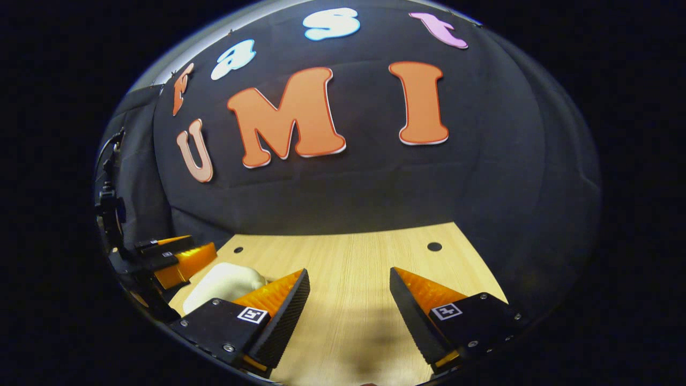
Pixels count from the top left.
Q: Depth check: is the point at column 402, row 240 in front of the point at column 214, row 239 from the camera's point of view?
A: Yep
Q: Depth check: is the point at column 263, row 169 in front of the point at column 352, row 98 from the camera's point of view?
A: Nope
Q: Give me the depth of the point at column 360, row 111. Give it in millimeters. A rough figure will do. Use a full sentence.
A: Looking through the camera, the point at column 360, row 111 is about 410 millimetres away.
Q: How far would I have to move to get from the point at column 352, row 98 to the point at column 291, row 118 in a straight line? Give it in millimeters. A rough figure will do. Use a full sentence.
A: The vector from the point at column 352, row 98 to the point at column 291, row 118 has a length of 182 millimetres.
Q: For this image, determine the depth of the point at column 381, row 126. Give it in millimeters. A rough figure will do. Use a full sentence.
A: From the lens, the point at column 381, row 126 is about 431 millimetres away.
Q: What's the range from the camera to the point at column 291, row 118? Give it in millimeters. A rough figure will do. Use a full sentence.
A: Along the camera's viewing axis, the point at column 291, row 118 is 422 millimetres out.
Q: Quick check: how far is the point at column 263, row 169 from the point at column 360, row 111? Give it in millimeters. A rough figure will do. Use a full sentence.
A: Between the point at column 263, row 169 and the point at column 360, row 111, the distance is 368 millimetres.
